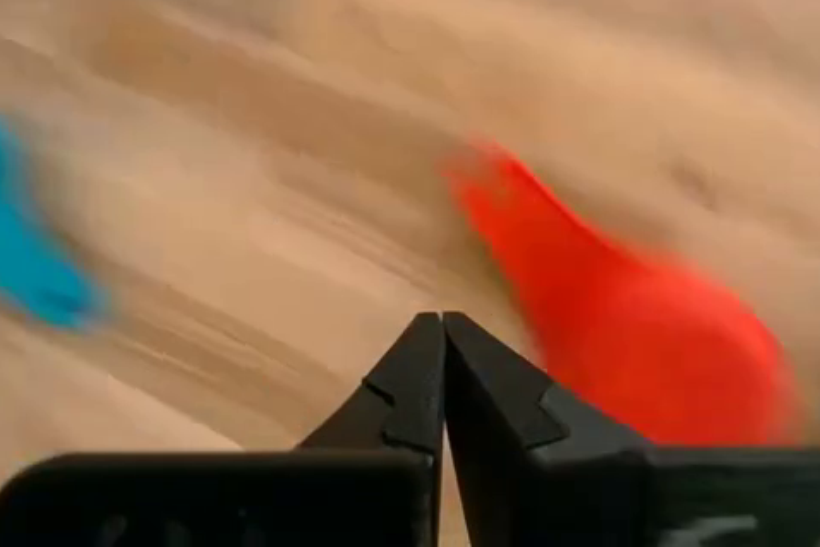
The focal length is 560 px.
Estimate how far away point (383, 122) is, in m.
0.226
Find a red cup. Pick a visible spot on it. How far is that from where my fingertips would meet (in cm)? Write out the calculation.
Where the fingertips would meet: at (446, 335), depth ≈ 10.9 cm
Red cup: at (623, 333), depth ≈ 21.5 cm
Forward = object depth − fingertip depth = 21.5 − 10.9 = 10.6 cm
Right of the fingertips ≈ 7.9 cm
Down from the fingertips ≈ 1.7 cm
Straight-line distance = √(forward² + right² + down²) = √(10.6² + 7.9² + 1.7²) = 13.3 cm
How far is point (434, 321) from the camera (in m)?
0.100
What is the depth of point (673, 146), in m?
0.208
